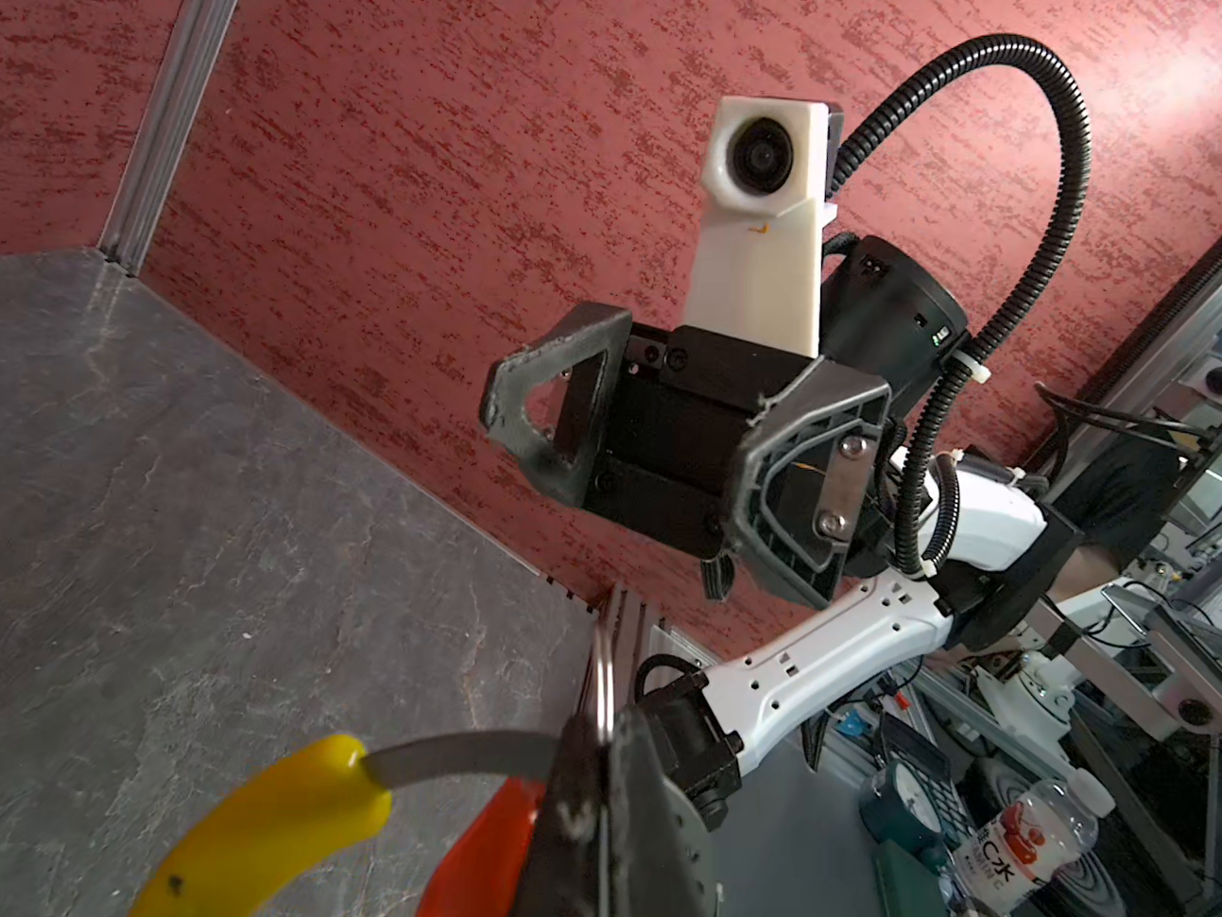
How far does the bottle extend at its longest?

18.0 centimeters

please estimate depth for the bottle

67.6 centimeters

